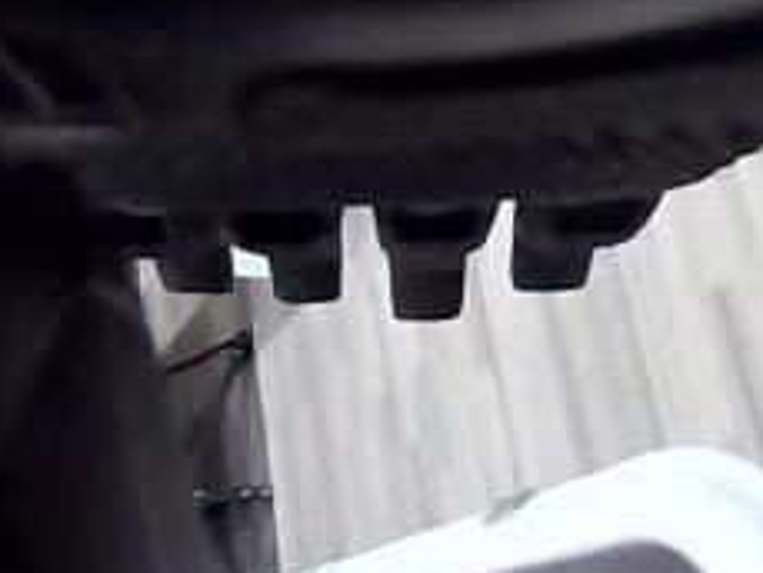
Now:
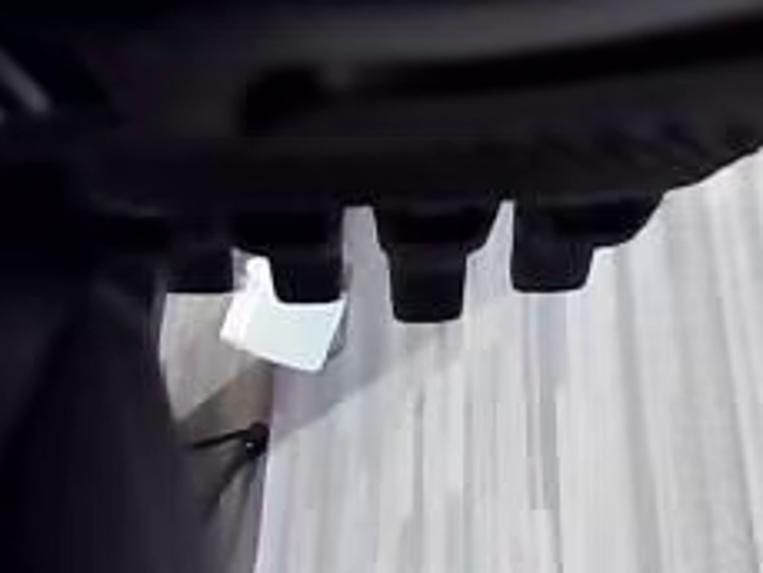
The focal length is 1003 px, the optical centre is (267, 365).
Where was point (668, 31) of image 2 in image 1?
on the gripper
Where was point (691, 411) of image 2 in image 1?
hidden
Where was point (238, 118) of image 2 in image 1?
on the gripper
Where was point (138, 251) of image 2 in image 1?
on the gripper
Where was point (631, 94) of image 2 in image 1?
on the gripper
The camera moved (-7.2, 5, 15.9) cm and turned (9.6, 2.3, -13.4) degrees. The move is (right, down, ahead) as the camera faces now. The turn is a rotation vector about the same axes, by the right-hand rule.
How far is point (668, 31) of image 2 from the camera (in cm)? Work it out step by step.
Same point in image 1: it moves with the camera, so can't triangulate
Depth ≈ 5.6 cm
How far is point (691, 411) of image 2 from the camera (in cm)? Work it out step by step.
Same point in image 1: hidden, so can't triangulate
Depth ≈ 87.2 cm
